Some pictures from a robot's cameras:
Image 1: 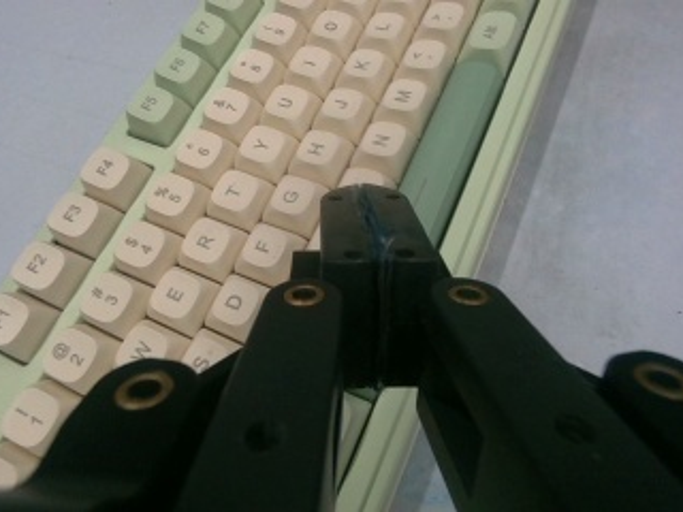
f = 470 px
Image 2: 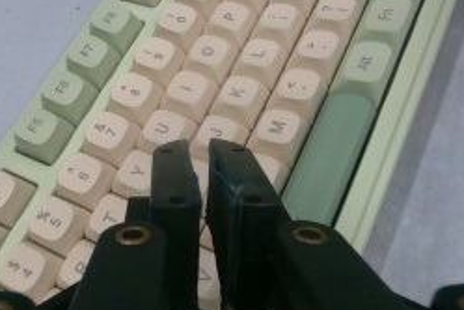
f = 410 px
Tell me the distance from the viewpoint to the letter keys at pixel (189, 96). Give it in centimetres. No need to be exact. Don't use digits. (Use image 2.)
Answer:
fifteen centimetres
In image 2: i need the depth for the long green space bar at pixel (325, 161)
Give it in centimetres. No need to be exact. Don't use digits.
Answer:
thirteen centimetres
